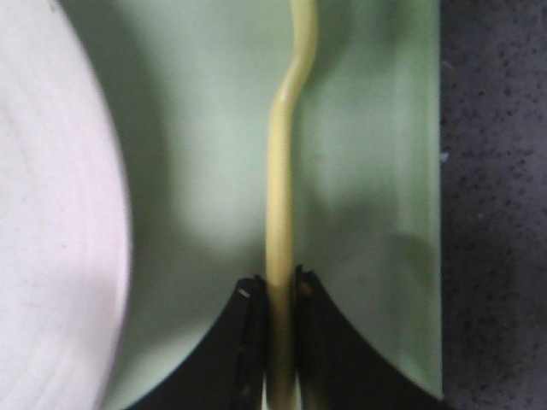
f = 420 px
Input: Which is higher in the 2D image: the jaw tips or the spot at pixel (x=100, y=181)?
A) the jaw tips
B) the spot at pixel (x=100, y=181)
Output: B
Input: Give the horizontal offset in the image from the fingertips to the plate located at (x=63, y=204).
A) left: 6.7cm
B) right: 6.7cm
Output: A
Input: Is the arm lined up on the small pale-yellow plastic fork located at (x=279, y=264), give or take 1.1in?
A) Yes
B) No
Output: A
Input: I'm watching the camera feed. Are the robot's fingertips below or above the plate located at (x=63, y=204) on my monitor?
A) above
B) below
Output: B
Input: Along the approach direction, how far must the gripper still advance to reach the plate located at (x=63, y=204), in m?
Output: 0.024m
